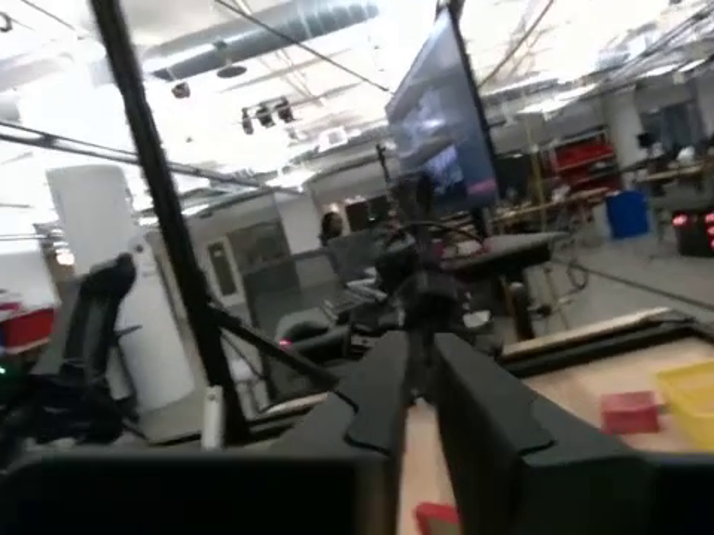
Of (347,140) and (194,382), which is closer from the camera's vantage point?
(194,382)

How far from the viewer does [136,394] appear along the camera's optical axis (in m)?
4.29

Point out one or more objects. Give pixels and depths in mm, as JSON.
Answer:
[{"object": "monitor", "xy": [438, 103], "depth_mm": 1205}]

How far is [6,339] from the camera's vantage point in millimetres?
3612

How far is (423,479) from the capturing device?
53.8 centimetres

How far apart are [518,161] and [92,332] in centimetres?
492.7

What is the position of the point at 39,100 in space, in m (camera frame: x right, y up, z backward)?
(-2.406, 1.270, -3.729)

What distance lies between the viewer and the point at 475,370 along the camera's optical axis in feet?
0.28

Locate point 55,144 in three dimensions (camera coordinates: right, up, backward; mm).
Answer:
(-2295, 937, -3748)

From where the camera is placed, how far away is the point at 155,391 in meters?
4.30

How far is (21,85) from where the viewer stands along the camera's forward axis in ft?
11.69

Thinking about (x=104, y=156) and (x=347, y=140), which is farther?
(x=347, y=140)

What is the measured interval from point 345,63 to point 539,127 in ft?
7.01

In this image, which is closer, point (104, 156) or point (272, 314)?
point (272, 314)

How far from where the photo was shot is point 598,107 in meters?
5.02

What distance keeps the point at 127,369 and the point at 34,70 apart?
245.7 centimetres

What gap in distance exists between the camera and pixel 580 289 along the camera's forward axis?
14.620 ft

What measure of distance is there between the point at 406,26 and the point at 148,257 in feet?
10.12
